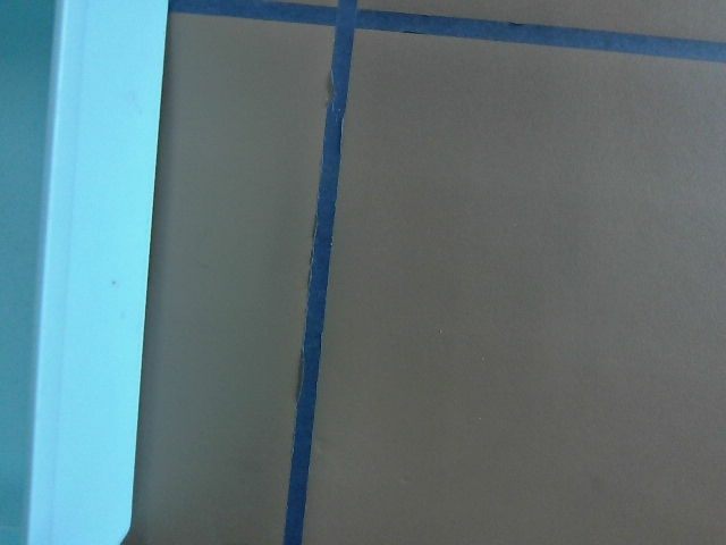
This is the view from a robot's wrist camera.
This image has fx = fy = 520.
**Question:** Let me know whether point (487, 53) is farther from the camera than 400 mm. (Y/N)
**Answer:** N

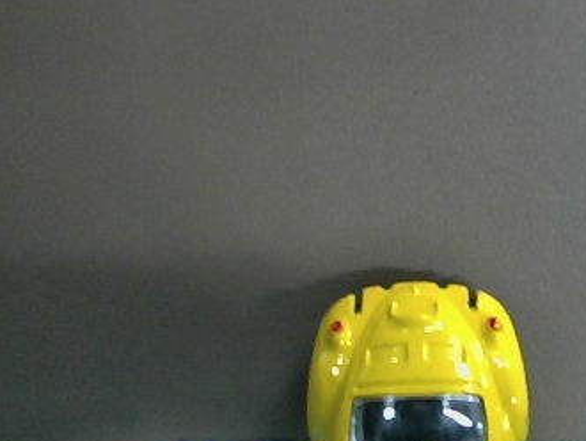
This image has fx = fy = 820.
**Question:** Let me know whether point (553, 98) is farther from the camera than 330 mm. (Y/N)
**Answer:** N

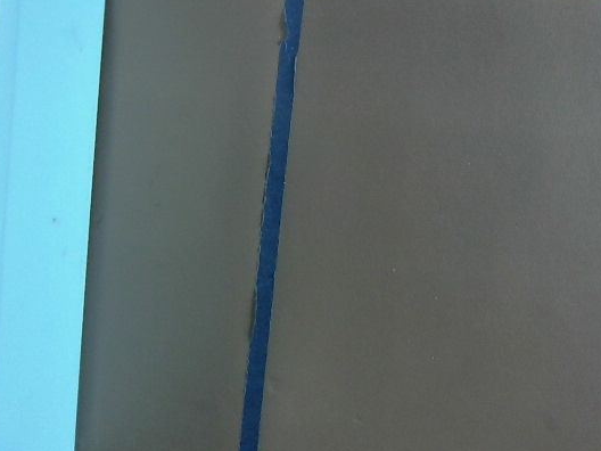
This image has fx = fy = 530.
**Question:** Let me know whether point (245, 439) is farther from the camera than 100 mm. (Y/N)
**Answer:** Y

